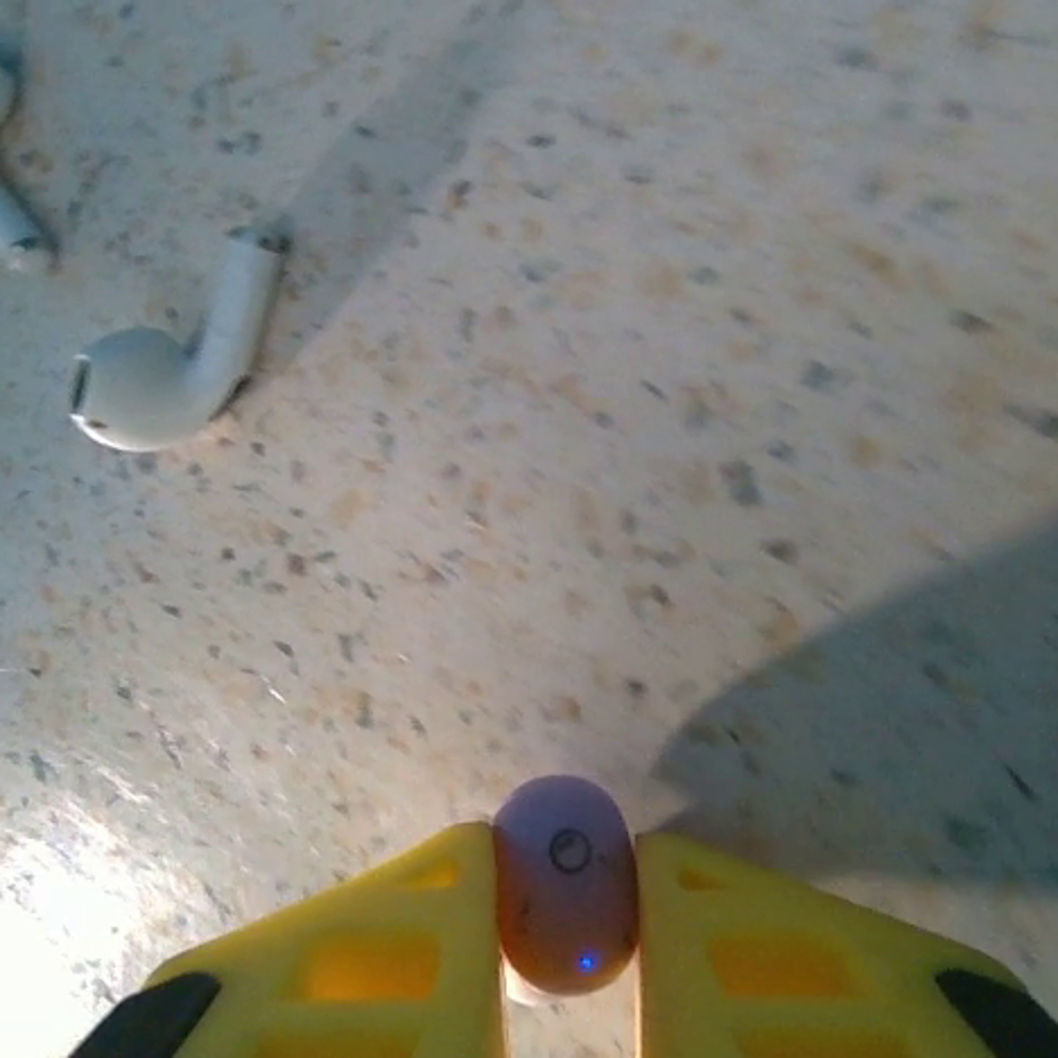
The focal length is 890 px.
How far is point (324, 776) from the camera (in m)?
0.118
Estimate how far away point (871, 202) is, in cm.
8.1
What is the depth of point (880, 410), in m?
0.083
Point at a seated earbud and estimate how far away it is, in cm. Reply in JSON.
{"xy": [145, 394], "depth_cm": 10.7}
